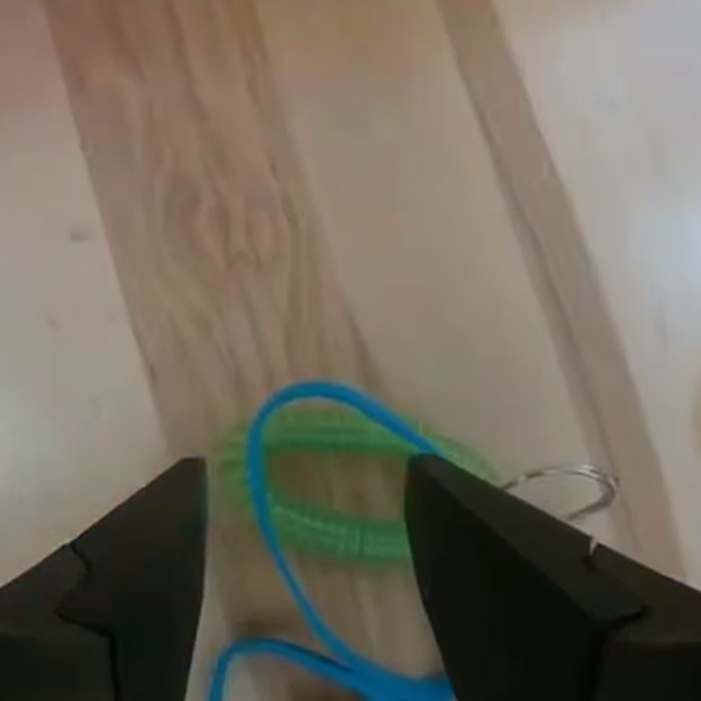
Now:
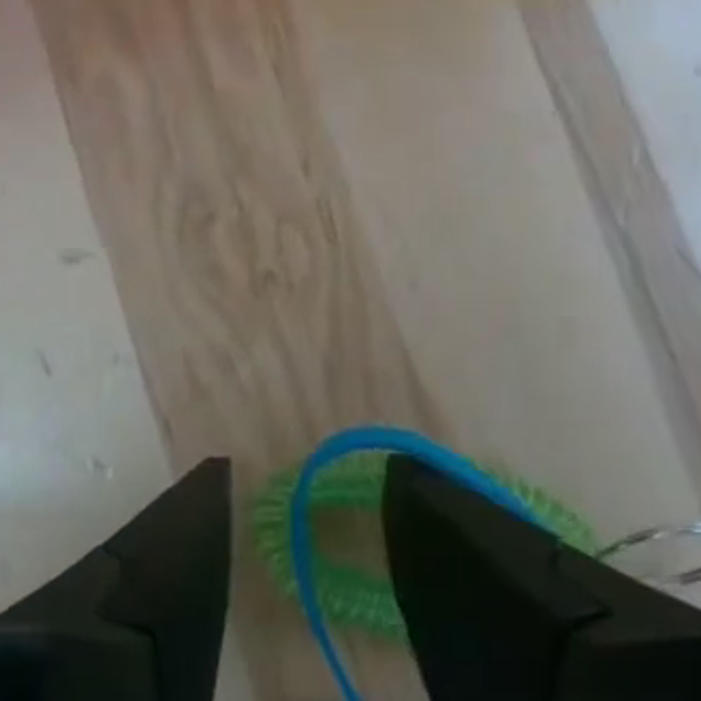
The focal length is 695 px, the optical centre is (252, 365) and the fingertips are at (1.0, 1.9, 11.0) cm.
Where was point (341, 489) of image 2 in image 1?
[295, 435]
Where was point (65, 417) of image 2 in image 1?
[69, 366]
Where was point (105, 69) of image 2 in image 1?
[109, 81]
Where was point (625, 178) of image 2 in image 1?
[534, 187]
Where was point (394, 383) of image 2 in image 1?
[341, 345]
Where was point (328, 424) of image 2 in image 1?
[285, 377]
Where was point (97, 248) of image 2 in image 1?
[98, 229]
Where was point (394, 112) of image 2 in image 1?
[347, 127]
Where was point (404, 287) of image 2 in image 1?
[353, 270]
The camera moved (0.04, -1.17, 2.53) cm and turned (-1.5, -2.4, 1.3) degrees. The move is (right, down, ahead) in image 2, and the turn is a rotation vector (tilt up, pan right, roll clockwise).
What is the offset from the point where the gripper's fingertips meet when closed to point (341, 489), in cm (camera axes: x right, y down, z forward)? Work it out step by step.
Same point in image 1: (295, 435)
Lens distortion: small
Without the rotation = (295, 435) rotated by (1.5, 2.4, -1.3) degrees = (326, 416)
Disparity in y = 416 - 489 = -73 px
Pixels from centre = 416 - 365 = 51 px
Depth = (focal length * move down - pixels from centre * move ahead) / disparity = (695 * (-1.17) - 51 * 2.53) / (-73) = (-813.15 - 129.03) / (-73) = -942.18 / (-73) = 12.9 cm
Right of the camera = (x - centre x) * depth / focal length = (341 - 252) * 12.9 / 695 = 1.7 cm
Down from the camera = (y - centre y) * depth / focal length = (489 - 365) * 12.9 / 695 = 2.3 cm
From the fingertips = (right, down, depth) - fingertips = (1.7, 2.3, 12.9) - (1.0, 1.9, 11.0) = (0.7, 0.4, 1.9) cm
Between the fingers? no
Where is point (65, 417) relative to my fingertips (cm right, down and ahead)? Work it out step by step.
Same point in image 1: (69, 366)
Lens distortion: small
Without the rotation = (69, 366) rotated by (1.5, 2.4, -1.3) degrees = (100, 352)
Disparity in y = 352 - 417 = -65 px
Pixels from centre = 352 - 365 = -13 px
Depth = (focal length * move down - pixels from centre * move ahead) / disparity = (695 * (-1.17) - (-13) * 2.53) / (-65) = (-813.15 - (-32.89)) / (-65) = -780.26 / (-65) = 12.0 cm
Right of the camera = (x - centre x) * depth / focal length = (65 - 252) * 12.0 / 695 = -3.2 cm
Down from the camera = (y - centre y) * depth / focal length = (417 - 365) * 12.0 / 695 = 0.9 cm
From the fingertips = (right, down, depth) - fingertips = (-3.2, 0.9, 12.0) - (1.0, 1.9, 11.0) = (-4.2, -1.0, 1.0) cm
Between the fingers? maybe
